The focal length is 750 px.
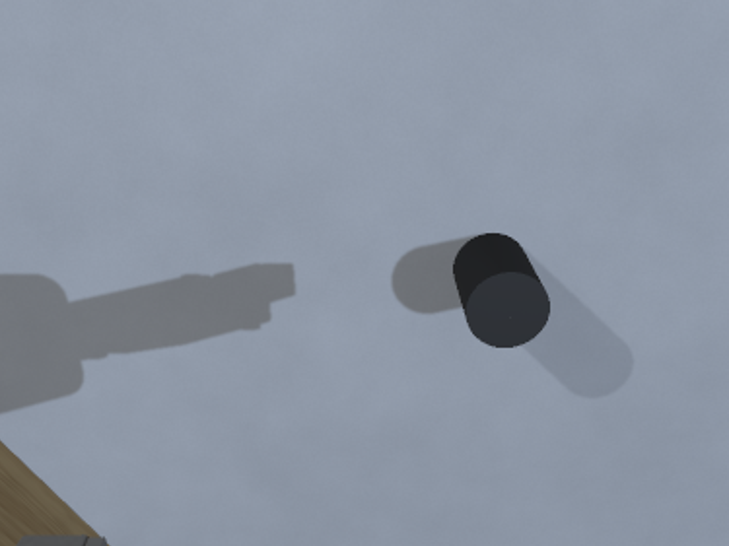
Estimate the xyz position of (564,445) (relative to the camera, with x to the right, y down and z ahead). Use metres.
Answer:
(0.067, 0.058, 0.250)

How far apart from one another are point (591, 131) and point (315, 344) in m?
0.10

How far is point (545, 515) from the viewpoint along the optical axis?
26.2 centimetres

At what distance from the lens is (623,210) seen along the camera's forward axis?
217mm

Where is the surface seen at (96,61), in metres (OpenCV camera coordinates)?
(-0.071, -0.056, 0.200)

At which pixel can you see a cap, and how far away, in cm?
[500, 290], 19.5 cm

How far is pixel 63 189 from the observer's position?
21.4 cm

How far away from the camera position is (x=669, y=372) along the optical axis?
239 millimetres

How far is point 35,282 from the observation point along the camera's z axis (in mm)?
225

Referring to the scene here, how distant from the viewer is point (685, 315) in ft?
0.76

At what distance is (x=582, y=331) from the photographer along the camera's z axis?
233mm

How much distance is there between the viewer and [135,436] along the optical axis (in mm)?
247
